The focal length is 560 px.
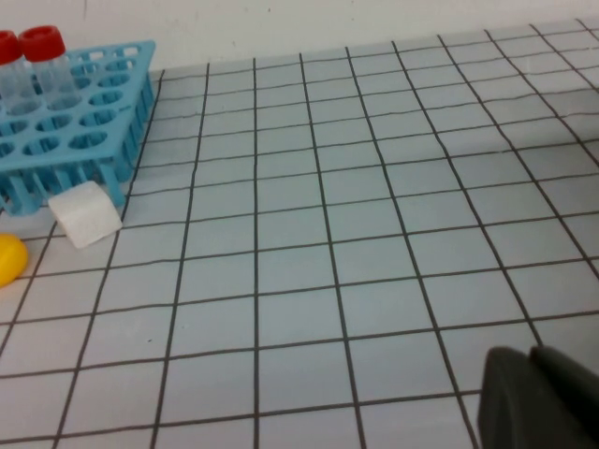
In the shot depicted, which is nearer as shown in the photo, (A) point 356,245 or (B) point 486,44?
(A) point 356,245

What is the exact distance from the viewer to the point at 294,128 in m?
0.487

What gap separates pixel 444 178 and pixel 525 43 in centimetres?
25.1

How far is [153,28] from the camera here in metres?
0.586

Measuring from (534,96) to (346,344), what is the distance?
12.31 inches

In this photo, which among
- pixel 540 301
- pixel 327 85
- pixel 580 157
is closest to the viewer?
pixel 540 301

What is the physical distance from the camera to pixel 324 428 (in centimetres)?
27.2

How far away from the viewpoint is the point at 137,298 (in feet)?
1.138

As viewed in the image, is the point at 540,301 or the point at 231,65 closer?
the point at 540,301

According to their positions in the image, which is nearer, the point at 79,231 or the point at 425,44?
the point at 79,231

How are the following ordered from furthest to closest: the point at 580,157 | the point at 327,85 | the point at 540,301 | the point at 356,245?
the point at 327,85, the point at 580,157, the point at 356,245, the point at 540,301

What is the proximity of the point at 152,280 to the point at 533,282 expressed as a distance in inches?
9.08

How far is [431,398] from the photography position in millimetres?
279

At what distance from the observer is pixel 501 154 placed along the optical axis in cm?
43.1

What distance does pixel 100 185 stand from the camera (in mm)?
422

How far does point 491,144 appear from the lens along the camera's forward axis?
0.443 metres

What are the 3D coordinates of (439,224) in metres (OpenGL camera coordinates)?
(0.098, 0.005, -0.377)

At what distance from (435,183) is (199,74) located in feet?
0.962

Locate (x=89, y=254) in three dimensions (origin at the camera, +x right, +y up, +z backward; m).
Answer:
(-0.136, -0.016, -0.381)

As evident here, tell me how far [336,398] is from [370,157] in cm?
21.8

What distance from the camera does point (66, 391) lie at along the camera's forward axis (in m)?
0.300

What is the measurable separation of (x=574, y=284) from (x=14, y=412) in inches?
12.30

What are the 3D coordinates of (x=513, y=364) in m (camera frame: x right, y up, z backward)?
(0.040, -0.024, -0.103)
